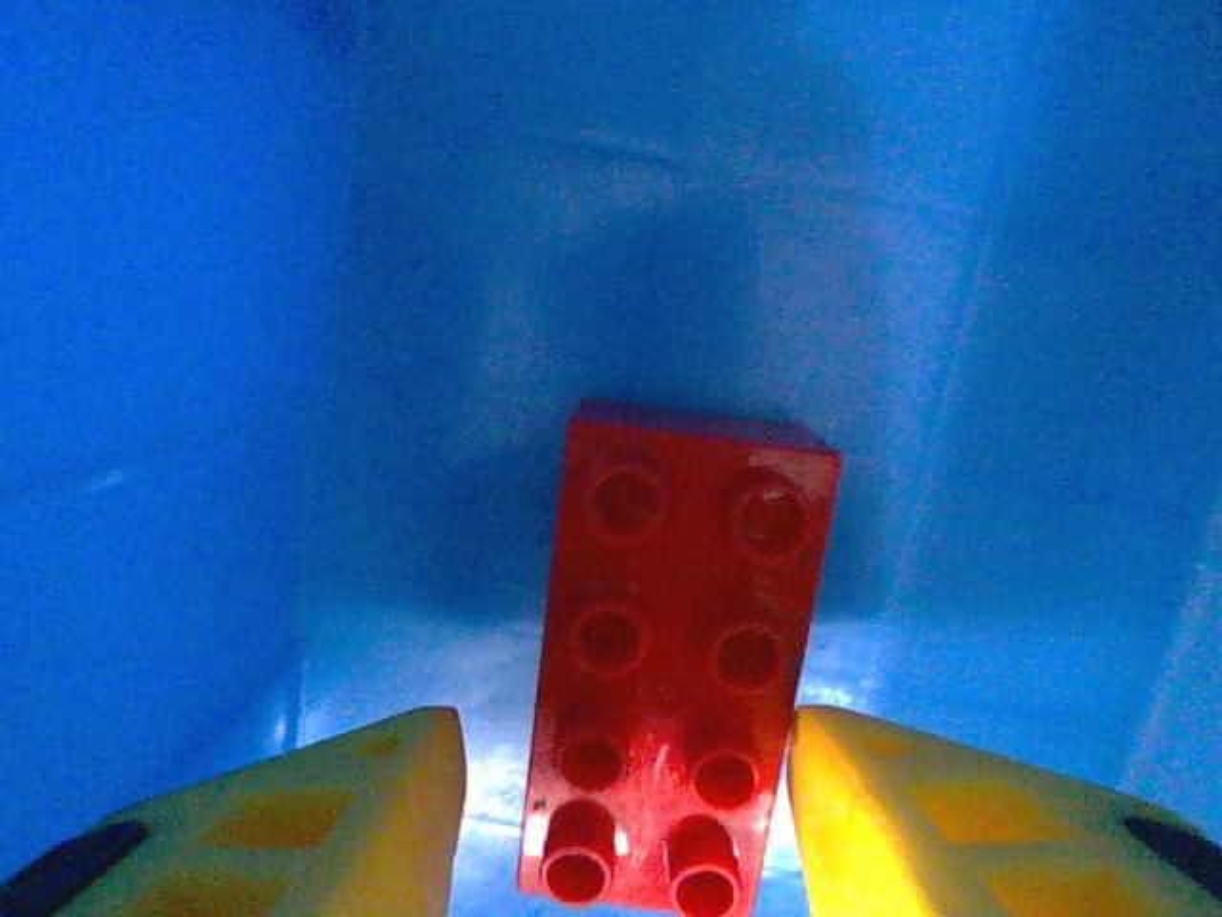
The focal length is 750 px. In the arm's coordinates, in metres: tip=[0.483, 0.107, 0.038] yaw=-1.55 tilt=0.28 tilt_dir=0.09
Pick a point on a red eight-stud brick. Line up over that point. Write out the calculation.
Red eight-stud brick: at (684, 650)
Where the gripper would land: (624, 743)
Offset right in the picture: about 0.007 m
Offset up in the picture: about 0.016 m
Picture right, in the arm's axes = (cos(yaw), sin(yaw)) = (cos(-1.55), sin(-1.55)) = (0.021, -1.000)
Picture up, in the arm's axes = (-sin(yaw), cos(yaw)) = (1.000, 0.021)
Move = offset right * picture right + offset up * picture up = 0.007 * (0.021, -1.000) + 0.016 * (1.000, 0.021) = (0.016, -0.007) m
Target = tip + move = (0.483, 0.107) + (0.016, -0.007) = (0.499, 0.100) m
Distance to move = sqrt(0.016^2 + (-0.007)^2) = 0.017 m
Lined up already (within 0.02 m)? 0.017 < 0.02, so yes
